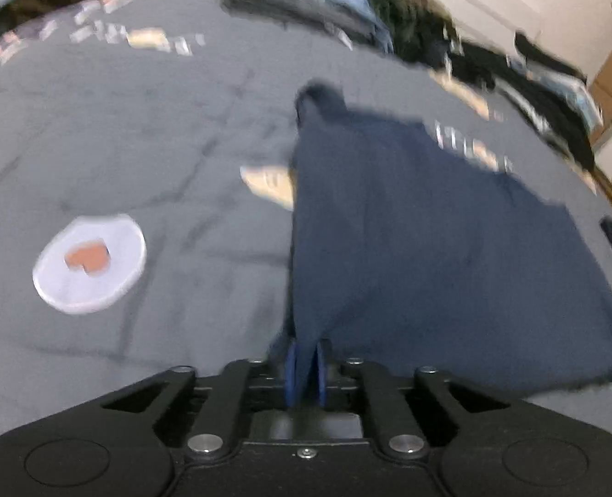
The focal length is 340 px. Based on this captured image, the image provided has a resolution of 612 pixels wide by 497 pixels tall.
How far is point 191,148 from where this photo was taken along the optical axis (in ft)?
0.829

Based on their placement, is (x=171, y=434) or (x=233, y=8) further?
(x=233, y=8)

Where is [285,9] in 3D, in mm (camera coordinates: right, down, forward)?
(-42, -499, 586)

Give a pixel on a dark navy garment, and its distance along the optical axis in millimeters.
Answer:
(435, 243), 249 millimeters

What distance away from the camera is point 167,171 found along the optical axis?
22.8cm

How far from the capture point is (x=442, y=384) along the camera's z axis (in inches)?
3.30

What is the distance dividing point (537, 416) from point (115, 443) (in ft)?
0.304

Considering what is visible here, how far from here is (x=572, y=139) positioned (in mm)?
819

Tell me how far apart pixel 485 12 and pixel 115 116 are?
189.0 centimetres

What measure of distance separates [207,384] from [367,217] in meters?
0.175

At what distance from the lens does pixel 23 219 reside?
16.3 centimetres

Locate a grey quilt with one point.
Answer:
(113, 142)

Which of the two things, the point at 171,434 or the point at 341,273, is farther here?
the point at 341,273

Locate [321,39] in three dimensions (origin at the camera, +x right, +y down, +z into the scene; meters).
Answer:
(0.030, -0.421, 0.595)

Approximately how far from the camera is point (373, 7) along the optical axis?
0.681 metres

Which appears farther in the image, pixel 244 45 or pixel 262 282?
pixel 244 45

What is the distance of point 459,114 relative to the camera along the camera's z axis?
0.586m

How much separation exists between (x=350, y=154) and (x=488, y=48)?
1587 mm

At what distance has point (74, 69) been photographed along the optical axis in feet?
0.929
